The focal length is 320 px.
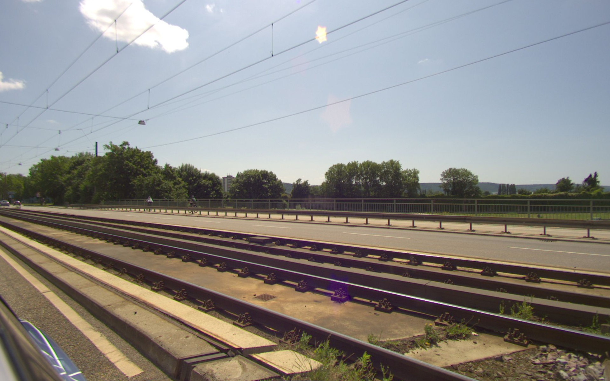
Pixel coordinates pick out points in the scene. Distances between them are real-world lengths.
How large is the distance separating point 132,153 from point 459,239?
2256 inches

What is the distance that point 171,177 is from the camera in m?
57.7

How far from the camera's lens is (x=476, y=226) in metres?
13.9

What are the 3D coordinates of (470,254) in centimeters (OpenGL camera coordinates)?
(479, -178, -892)

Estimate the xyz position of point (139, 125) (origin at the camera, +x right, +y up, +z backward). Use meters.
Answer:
(-13.78, 5.32, -27.14)

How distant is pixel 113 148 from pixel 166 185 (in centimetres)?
1445

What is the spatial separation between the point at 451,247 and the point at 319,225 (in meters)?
10.2

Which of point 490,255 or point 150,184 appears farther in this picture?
point 150,184

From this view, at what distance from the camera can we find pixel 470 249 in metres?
9.95

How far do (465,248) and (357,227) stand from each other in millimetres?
7763

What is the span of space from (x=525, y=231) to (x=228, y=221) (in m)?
19.0

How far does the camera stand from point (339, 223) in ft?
69.4

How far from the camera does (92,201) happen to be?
58.2 m

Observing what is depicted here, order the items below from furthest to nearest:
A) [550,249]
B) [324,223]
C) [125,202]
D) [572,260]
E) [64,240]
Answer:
[125,202], [324,223], [64,240], [550,249], [572,260]

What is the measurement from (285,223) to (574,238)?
590 inches

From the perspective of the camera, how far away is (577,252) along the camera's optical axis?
381 inches

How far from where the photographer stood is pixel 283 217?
21659 mm

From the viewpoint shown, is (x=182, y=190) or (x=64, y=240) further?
(x=182, y=190)

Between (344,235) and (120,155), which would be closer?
(344,235)

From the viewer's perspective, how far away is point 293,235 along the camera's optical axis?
45.9 ft

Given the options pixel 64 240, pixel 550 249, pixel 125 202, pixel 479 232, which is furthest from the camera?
pixel 125 202

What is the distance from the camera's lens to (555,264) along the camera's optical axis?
7546 mm

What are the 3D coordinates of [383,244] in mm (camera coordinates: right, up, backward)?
(2906, -1864, -10993)
